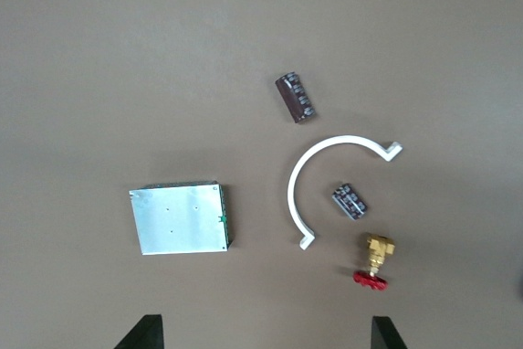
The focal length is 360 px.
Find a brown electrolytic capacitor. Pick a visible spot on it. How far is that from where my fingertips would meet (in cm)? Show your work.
Where the fingertips would meet: pixel (267, 335), depth ≈ 16.4 cm
Brown electrolytic capacitor: pixel (291, 89), depth ≈ 45.7 cm
Forward = object depth - fingertip depth = 45.7 - 16.4 = 29.3 cm
Right of the fingertips ≈ 1.3 cm
Down from the fingertips ≈ -20.6 cm
Total distance = √(forward² + right² + down²) = √(29.3² + 1.3² + (-20.6)²) = 35.8 cm
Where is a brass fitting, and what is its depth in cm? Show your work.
Position in the image: (381, 247)
Edge pixels: (369, 255), (393, 253)
Size in pixels = √((393 - 369)² + (255 - 253)²) = 24 px
Real size ≈ 3.3 cm
Depth = focal length · real size / size in pixels = 360 · 3.3 / 24 = 49.5 cm
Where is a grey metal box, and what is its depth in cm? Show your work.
Position in the image: (180, 217)
Edge pixels: (135, 221), (225, 215)
Size in pixels = √((225 - 135)² + (221 - 215)²) = 90 px
Real size ≈ 13.3 cm
Depth = focal length · real size / size in pixels = 360 · 13.3 / 90 = 53.2 cm
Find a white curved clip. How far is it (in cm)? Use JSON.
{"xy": [394, 149], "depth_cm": 47.3}
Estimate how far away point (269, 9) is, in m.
0.458
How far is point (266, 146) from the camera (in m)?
0.504
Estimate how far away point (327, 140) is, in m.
0.484
